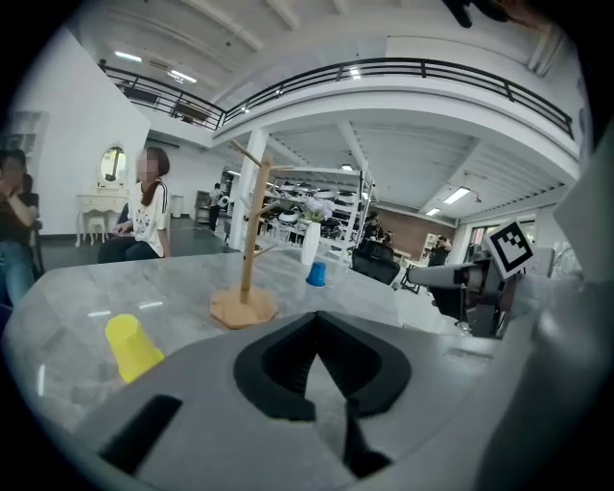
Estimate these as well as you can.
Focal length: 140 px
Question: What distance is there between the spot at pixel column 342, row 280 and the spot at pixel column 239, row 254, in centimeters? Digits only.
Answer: 47.9

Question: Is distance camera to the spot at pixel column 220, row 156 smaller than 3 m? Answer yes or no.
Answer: No.

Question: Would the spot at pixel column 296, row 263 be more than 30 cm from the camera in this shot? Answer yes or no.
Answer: Yes.

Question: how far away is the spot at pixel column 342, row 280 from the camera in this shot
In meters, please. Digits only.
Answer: 0.618

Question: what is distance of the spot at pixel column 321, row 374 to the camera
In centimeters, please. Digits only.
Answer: 18.9

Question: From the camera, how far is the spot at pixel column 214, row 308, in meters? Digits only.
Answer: 0.258

